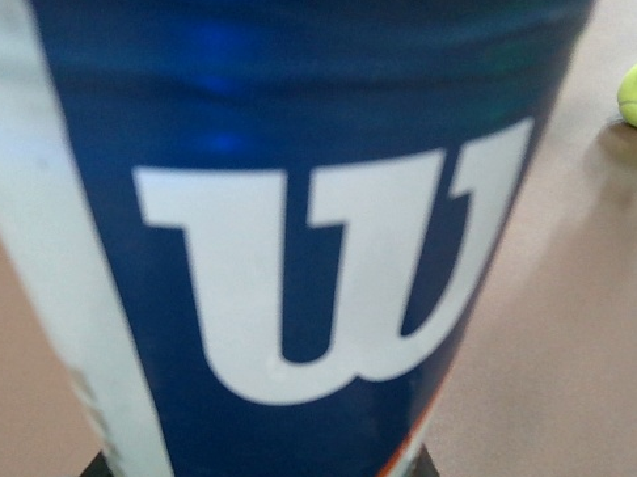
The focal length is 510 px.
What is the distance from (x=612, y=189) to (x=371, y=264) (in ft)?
1.341

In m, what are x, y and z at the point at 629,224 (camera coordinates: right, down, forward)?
(0.222, -0.009, 0.369)

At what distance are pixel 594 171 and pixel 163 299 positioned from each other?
1.456 ft

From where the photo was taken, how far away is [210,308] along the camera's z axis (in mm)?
62

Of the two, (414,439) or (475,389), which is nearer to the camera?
(414,439)

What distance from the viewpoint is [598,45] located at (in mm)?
691

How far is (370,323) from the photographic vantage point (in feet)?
0.229

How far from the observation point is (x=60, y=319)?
6.9 centimetres

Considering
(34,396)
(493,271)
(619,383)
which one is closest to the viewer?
(34,396)

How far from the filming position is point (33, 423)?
216 mm

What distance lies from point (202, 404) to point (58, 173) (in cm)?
3.6

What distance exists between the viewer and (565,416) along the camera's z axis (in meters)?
0.239

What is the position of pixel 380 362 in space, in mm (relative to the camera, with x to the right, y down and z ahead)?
(9, 19, 75)

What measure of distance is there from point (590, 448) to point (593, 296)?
0.108m

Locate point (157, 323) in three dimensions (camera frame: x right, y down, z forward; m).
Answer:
(-0.020, 0.011, 0.063)

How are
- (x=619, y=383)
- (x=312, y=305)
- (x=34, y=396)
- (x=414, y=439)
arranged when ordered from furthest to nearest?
(x=619, y=383)
(x=34, y=396)
(x=414, y=439)
(x=312, y=305)

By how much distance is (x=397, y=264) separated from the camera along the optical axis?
6.7 centimetres

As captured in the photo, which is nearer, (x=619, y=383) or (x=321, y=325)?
(x=321, y=325)

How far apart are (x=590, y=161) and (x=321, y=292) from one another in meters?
0.444

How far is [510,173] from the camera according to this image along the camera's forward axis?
7.5 centimetres

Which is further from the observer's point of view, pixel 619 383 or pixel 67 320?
pixel 619 383

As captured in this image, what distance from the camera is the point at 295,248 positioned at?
60mm
